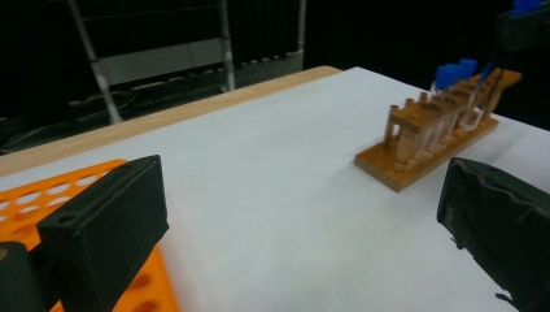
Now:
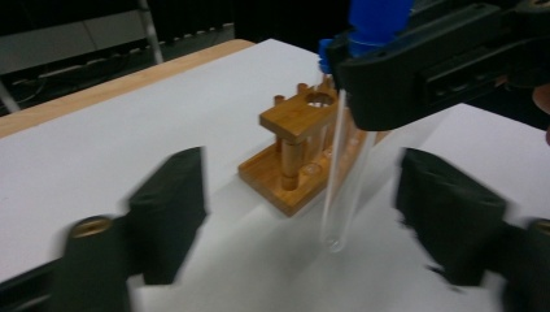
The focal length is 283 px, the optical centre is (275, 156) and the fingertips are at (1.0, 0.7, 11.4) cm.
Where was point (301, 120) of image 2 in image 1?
[422, 119]
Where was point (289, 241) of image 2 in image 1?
[399, 207]
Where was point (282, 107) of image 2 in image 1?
[405, 110]
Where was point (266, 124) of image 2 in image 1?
[395, 120]
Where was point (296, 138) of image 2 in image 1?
[419, 129]
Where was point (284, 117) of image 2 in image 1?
[409, 116]
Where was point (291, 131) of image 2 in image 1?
[417, 125]
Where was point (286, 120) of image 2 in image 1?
[411, 118]
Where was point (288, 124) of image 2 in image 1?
[413, 120]
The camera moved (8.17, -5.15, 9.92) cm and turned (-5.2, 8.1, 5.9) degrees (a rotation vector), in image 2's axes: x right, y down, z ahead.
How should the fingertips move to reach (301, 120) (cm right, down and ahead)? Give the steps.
Same point in image 1: (422, 119)
Lens distortion: small
With the camera's turn undone = (422, 119) rotated by (5.2, -8.1, -5.9) degrees = (371, 83)
Parallax in x = 371 - 301 = 70 px
Pixels from centre = 371 - 275 = 96 px
Depth = (focal length · move right - pixels from centre · move ahead) / parallax = (283 · 8.17 - 96 · 9.92) / 70 = (2312.11 - 952.32) / 70 = 1359.79 / 70 = 19.4 cm
Right of the camera = (x - centre x) · depth / focal length = (301 - 275) · 19.4 / 283 = 1.8 cm
Down from the camera = (y - centre y) · depth / focal length = (120 - 156) · 19.4 / 283 = -2.5 cm
Offset = (right, down, depth) - fingertips = (1.8, -2.5, 19.4) - (1.0, 0.7, 11.4) = (0.8, -3.2, 8.0) cm
Between the fingers? no
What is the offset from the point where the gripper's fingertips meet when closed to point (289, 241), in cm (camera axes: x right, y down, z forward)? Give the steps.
Same point in image 1: (399, 207)
Lens distortion: small
With the camera's turn undone = (399, 207) rotated by (5.2, -8.1, -5.9) degrees = (356, 169)
Parallax in y = 169 - 241 = -72 px
Pixels from centre = 169 - 156 = 13 px
Depth = (focal length · move down - pixels from centre · move ahead) / parallax = (283 · (-5.15) - 13 · 9.92) / (-72) = (-1457.45 - 128.96) / (-72) = -1586.41 / (-72) = 22.0 cm
Right of the camera = (x - centre x) · depth / focal length = (289 - 275) · 22.0 / 283 = 1.1 cm
Down from the camera = (y - centre y) · depth / focal length = (241 - 156) · 22.0 / 283 = 6.6 cm
Offset = (right, down, depth) - fingertips = (1.1, 6.6, 22.0) - (1.0, 0.7, 11.4) = (0.1, 5.9, 10.6) cm
Between the fingers? no
